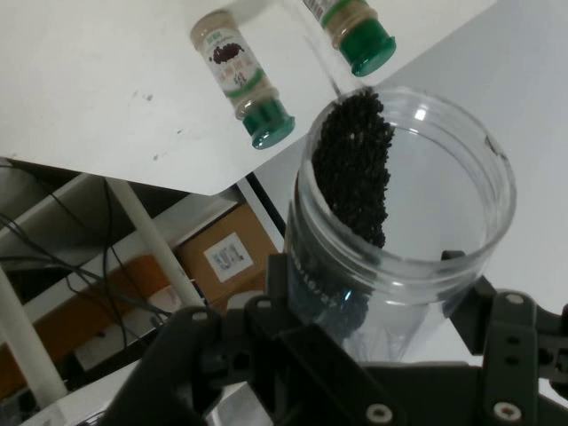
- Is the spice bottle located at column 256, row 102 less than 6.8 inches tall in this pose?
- Yes.
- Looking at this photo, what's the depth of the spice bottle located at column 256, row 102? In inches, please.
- Around 15.4 inches.
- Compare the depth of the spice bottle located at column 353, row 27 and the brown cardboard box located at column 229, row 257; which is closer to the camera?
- The spice bottle.
